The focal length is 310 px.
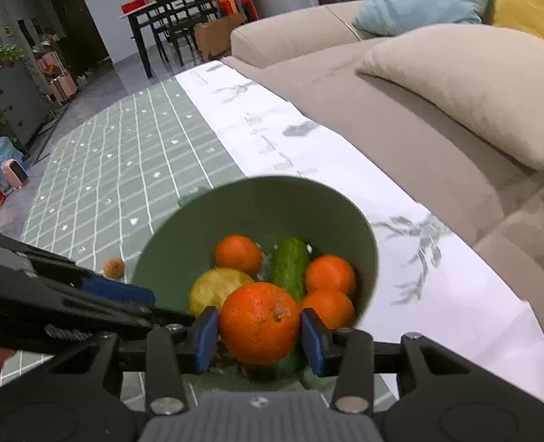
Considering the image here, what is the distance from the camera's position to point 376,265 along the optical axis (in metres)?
0.199

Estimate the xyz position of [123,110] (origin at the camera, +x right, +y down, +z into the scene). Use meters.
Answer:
(-0.445, -0.341, 0.835)

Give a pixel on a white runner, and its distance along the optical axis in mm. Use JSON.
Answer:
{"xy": [307, 146], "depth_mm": 460}

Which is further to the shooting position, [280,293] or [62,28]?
[62,28]

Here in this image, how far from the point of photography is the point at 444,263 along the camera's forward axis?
0.276 metres

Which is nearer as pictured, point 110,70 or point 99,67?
point 110,70

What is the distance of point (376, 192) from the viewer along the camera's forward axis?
365 millimetres

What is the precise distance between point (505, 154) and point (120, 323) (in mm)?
493

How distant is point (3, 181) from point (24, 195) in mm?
496

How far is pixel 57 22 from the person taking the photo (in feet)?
12.480

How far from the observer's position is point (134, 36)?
257.4 cm

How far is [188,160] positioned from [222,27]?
2263 mm

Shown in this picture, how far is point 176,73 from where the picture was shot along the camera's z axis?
2.568 meters

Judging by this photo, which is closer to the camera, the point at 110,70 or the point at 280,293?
the point at 280,293

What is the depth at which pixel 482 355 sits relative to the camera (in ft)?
0.663

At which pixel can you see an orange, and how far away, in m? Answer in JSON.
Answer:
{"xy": [259, 323], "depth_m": 0.128}

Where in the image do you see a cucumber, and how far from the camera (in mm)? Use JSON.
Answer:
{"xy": [290, 266], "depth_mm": 266}

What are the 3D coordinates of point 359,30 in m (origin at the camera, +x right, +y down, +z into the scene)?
(0.288, -0.626, 0.870)

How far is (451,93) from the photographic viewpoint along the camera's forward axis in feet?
1.253

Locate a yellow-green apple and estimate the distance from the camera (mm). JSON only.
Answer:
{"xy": [208, 289], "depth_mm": 242}

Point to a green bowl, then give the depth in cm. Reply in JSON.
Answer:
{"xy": [265, 205], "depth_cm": 30.6}

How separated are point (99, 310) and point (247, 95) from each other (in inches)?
24.88
